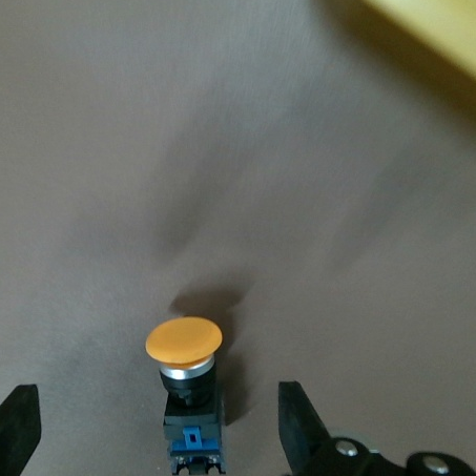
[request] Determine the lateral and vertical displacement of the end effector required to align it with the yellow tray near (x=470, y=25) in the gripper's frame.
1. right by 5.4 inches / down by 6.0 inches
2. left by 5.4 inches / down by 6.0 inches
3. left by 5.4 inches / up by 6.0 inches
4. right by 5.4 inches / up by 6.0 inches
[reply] 4
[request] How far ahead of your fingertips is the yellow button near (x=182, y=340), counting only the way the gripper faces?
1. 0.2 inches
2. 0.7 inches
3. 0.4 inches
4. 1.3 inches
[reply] 4
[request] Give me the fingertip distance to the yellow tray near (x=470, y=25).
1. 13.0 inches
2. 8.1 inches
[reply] 2
